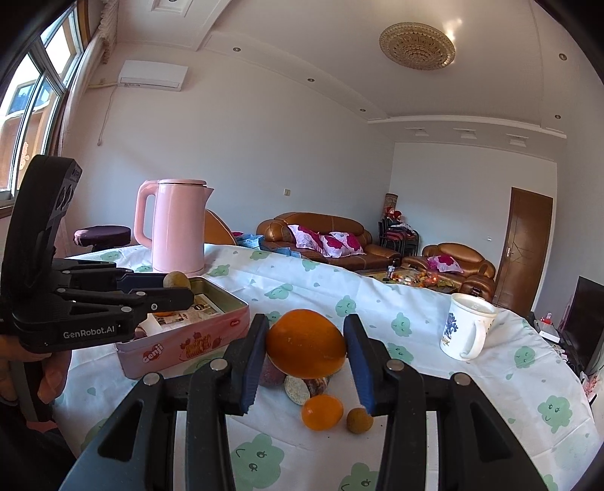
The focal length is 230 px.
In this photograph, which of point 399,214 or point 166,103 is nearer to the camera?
point 166,103

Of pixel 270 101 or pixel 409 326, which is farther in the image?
pixel 270 101

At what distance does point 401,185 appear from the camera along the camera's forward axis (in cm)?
436.3

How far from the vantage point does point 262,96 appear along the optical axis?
97.15 inches

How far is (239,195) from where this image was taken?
2.697m

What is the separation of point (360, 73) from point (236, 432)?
3.426 m

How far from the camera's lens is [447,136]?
3.202 meters

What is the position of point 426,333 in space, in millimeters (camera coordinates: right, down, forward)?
(240, 144, 396)

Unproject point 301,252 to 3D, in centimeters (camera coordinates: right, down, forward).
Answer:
(-3.6, -8.2, 236.9)

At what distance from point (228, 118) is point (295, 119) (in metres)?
1.006

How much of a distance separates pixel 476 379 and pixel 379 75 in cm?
332.7

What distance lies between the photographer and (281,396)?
0.713ft

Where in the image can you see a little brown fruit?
(359, 420)

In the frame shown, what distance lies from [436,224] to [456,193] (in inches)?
28.66

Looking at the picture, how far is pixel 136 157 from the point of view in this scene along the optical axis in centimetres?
180.0

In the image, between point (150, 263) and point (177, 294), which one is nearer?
point (177, 294)

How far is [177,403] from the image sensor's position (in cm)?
6.1

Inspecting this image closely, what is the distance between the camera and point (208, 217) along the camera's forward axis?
1532mm
